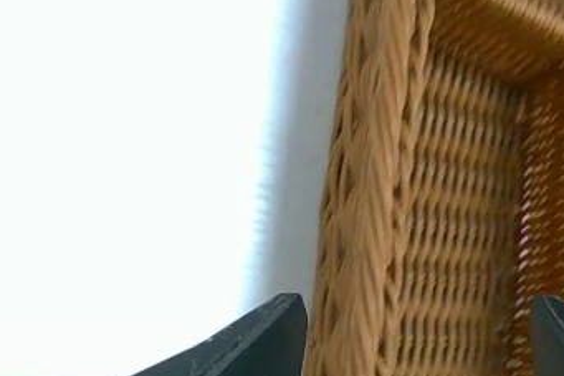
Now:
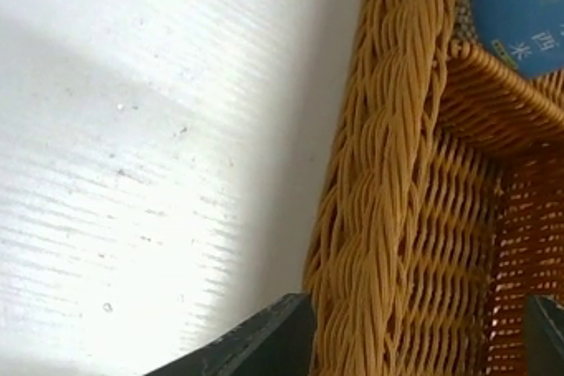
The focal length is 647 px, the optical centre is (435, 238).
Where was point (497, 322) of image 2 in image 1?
[525, 252]
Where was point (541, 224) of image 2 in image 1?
[563, 149]
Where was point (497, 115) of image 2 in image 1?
[505, 39]
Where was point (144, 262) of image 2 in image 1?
[161, 228]
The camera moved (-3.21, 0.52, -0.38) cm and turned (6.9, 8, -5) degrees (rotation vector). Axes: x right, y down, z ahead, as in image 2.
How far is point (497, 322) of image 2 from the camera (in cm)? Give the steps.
Match in image 1: (525, 252)
Lens distortion: small
With the camera's turn undone = (525, 252) rotated by (-6.9, -8, 5) degrees = (430, 334)
Parallax in x = 430 - 497 = -67 px
Pixels from centre = 430 - 435 = -5 px
Depth = (focal length · move right - pixels from centre · move ahead) / parallax = (647 · (-3.21) - (-5) · (-0.38)) / (-67) = (-2076.87 - 1.9) / (-67) = -2078.77 / (-67) = 31.0 cm
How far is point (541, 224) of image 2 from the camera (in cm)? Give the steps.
Match in image 1: (563, 149)
Lens distortion: small
With the camera's turn undone = (563, 149) rotated by (-6.9, -8, 5) degrees = (474, 236)
Parallax in x = 474 - 541 = -67 px
Pixels from centre = 474 - 435 = 39 px
Depth = (focal length · move right - pixels from centre · move ahead) / parallax = (647 · (-3.21) - 39 · (-0.38)) / (-67) = (-2076.87 - (-14.82)) / (-67) = -2062.05 / (-67) = 30.8 cm
